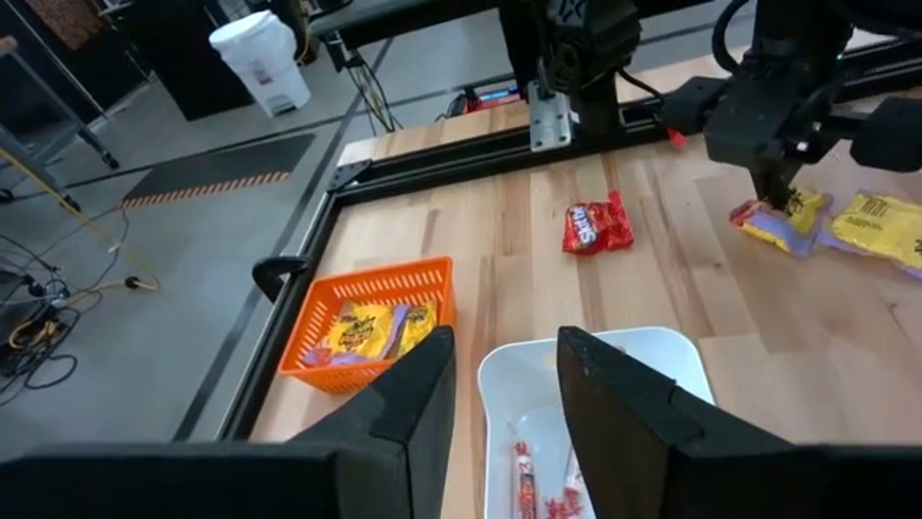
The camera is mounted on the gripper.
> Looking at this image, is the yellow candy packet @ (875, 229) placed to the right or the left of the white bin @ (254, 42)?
right
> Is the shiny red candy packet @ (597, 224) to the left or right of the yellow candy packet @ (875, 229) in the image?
left
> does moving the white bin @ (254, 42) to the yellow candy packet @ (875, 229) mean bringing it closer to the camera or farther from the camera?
closer
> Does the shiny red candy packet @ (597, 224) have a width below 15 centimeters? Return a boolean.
true
